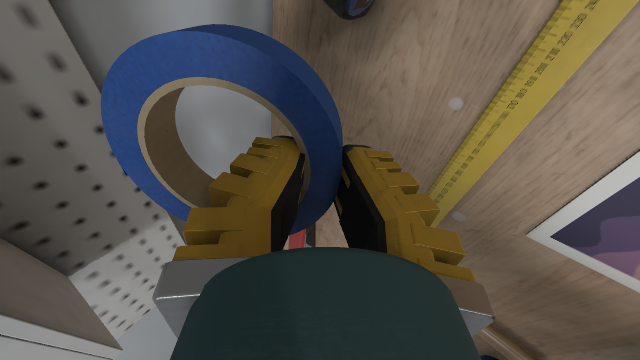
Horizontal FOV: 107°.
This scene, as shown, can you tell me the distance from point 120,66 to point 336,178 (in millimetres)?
97

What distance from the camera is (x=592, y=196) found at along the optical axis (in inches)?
7.88

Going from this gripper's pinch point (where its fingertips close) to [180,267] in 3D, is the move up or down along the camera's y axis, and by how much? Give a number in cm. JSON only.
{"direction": "down", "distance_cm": 2.0}

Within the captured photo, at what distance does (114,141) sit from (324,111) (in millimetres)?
101

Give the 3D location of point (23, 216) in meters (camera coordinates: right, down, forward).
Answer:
(-0.221, 0.027, 0.178)

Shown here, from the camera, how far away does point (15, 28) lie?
0.429 ft

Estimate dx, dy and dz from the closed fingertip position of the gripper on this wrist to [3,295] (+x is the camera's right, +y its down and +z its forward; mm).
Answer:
(-162, 59, 3)

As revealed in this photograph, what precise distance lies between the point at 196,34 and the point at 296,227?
0.101 m

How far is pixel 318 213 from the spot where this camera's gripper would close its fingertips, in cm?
2.2

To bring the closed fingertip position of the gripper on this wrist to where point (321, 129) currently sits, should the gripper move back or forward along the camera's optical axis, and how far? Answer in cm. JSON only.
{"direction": "back", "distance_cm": 1.8}

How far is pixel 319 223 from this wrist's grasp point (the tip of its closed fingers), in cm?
38.2

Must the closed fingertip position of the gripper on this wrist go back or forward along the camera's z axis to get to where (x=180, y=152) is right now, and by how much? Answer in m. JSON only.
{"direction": "forward", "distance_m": 0.020}

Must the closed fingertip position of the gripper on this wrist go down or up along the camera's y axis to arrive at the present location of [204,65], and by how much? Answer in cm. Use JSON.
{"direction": "up", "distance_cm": 4.2}

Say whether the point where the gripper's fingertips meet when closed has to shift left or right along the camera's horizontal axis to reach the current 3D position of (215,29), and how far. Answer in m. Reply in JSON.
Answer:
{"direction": "left", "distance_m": 0.039}

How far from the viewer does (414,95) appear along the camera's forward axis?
0.242m

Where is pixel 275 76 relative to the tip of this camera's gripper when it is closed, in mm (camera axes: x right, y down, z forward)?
(-17, -38, -30)

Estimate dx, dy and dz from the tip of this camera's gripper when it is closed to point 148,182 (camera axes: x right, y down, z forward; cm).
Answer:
(-9.1, 0.2, 0.9)

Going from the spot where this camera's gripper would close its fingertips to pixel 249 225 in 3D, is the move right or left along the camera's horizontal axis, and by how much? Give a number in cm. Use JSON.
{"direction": "left", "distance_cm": 2.1}

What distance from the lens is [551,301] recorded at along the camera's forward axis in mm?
279

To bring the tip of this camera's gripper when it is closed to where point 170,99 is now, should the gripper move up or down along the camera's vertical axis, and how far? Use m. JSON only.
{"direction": "up", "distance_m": 0.038}
